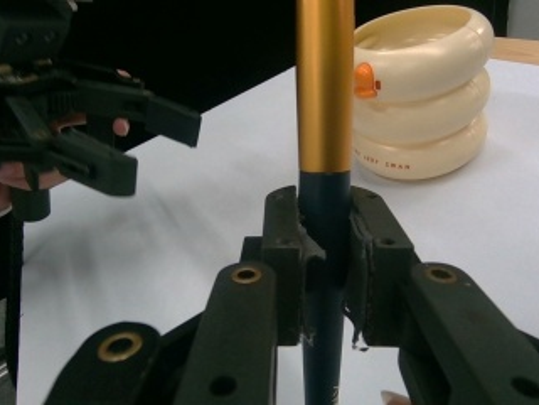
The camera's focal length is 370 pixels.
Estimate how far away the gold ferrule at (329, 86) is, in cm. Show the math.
Physical size ≈ 1.0 cm
Endpoints: (297, 86), (351, 86)
Size in the image = 351 - 297 = 54 px
Depth = focal length × physical size / size in the image = 370 × 1.0 / 54 = 6.9 cm
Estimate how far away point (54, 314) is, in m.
0.27
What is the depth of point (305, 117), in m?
0.07
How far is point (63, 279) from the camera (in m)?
0.30
